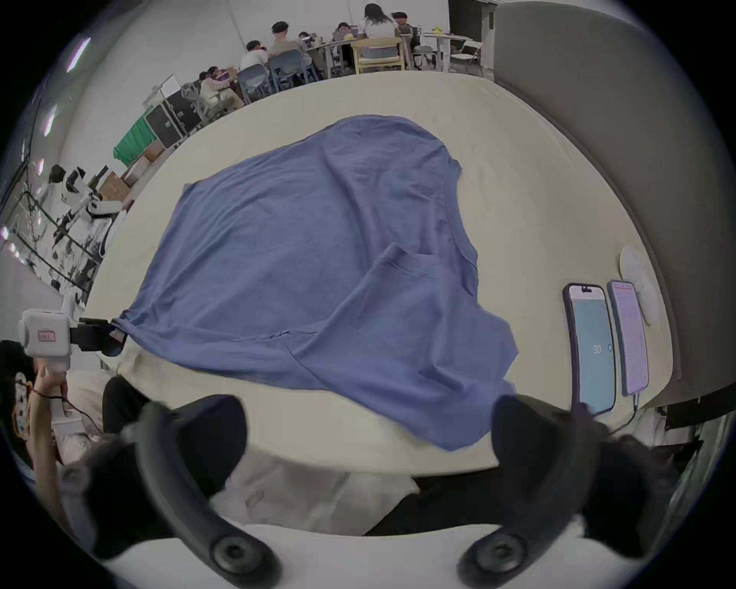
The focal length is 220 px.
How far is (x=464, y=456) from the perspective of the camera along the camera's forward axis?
0.166 metres

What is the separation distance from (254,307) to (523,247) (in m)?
0.355

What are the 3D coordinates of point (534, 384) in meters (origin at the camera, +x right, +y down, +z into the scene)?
(0.175, 0.094, 0.173)

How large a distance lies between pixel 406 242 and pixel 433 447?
23.0 centimetres

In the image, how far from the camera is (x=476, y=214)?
262 mm

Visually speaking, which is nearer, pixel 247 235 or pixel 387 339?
pixel 387 339

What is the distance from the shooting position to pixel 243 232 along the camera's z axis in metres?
0.311

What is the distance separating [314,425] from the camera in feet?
0.651

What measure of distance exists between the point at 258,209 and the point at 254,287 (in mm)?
156

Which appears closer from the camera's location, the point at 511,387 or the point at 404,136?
the point at 511,387

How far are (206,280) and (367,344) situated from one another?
270 millimetres

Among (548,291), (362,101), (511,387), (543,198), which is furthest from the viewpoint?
(362,101)

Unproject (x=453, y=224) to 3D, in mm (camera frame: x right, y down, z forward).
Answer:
(110, -90, 259)

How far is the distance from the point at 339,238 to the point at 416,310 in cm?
13.5

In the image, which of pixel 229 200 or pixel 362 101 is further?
pixel 362 101

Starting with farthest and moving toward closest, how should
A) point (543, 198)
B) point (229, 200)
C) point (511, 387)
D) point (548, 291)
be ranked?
point (229, 200)
point (543, 198)
point (548, 291)
point (511, 387)

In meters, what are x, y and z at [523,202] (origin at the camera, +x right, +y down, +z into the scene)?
(0.242, -0.143, 0.263)

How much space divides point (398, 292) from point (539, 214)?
0.843 ft

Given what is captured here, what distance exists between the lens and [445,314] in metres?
0.215

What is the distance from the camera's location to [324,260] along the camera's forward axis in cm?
26.4

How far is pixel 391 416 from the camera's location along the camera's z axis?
0.187 metres

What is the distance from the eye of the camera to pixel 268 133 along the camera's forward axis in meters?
0.495

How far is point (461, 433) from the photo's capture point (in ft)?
0.547
